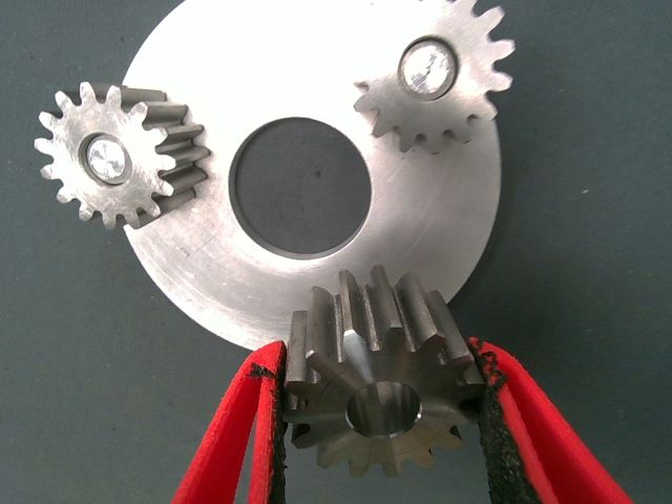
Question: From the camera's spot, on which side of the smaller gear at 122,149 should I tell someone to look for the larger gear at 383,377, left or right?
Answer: right

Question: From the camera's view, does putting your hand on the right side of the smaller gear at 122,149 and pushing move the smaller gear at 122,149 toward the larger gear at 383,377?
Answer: no

